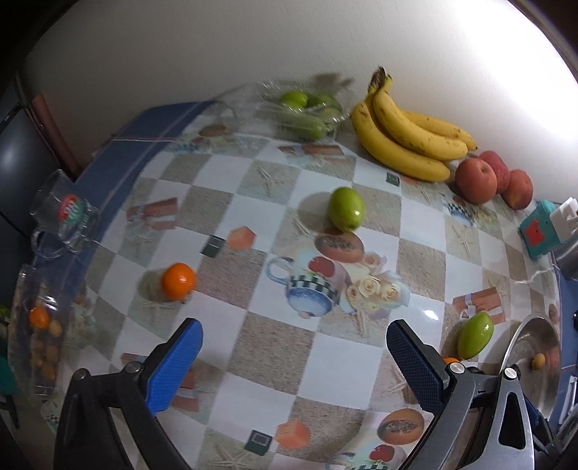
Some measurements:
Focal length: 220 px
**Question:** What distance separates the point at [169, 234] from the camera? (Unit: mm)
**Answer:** I'd say 238 mm.

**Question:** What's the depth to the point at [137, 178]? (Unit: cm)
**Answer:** Estimated at 27.6 cm.

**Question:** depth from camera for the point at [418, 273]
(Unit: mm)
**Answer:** About 216 mm from the camera.

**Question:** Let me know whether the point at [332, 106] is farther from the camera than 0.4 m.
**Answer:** No

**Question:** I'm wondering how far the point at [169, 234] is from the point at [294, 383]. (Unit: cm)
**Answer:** Approximately 21.4 cm.

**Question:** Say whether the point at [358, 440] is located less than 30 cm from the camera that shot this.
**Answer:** Yes

